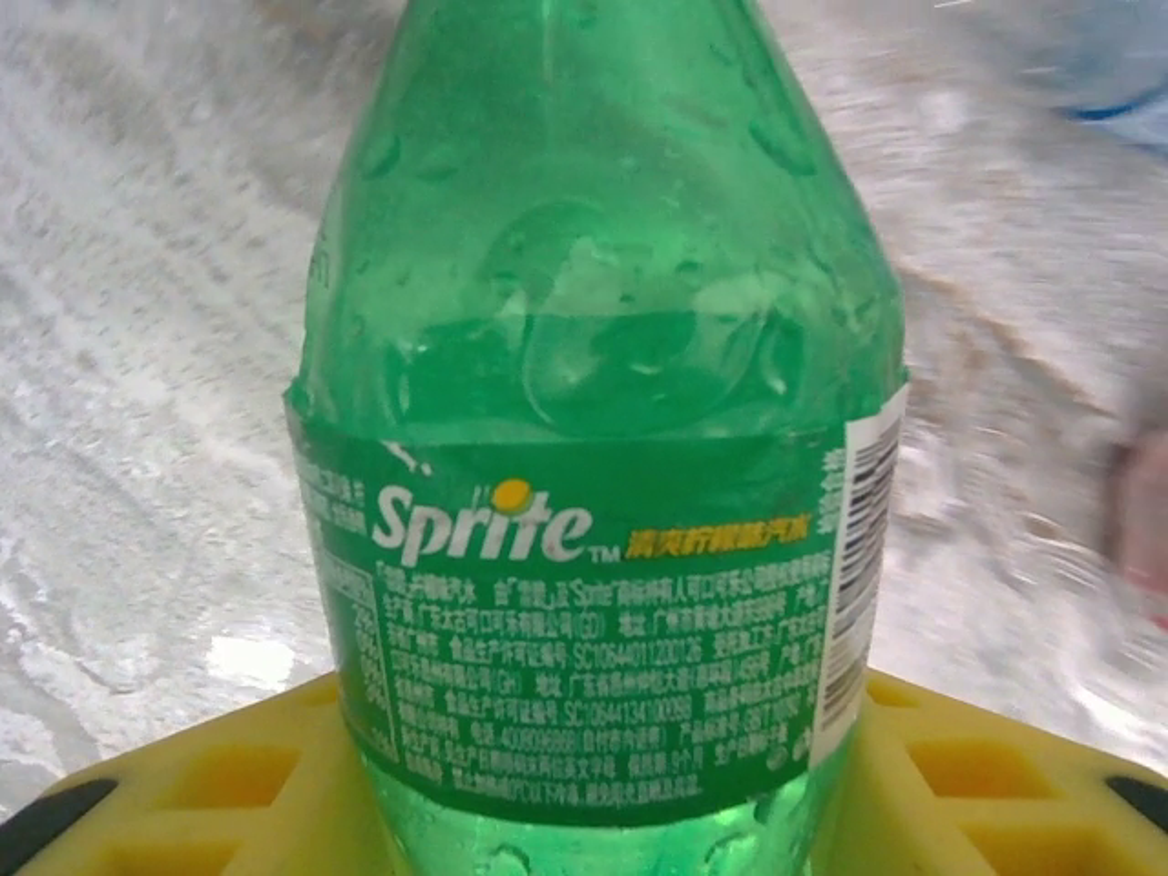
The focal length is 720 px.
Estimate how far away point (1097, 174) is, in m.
0.185
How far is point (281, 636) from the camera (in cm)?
16.5
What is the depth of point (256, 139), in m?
0.149
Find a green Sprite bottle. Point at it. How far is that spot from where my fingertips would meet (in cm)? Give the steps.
Where the fingertips would meet: at (603, 708), depth ~ 9.3 cm
Green Sprite bottle: at (603, 458), depth ~ 4.8 cm
Ahead = object depth - fingertip depth = 4.8 - 9.3 = -4.5 cm
Right of the fingertips ~ -0.1 cm
Down from the fingertips ~ -3.4 cm
Total distance = sqrt(ahead**2 + right**2 + down**2) = sqrt((-4.5)**2 + (-0.1)**2 + (-3.4)**2) = 5.6 cm
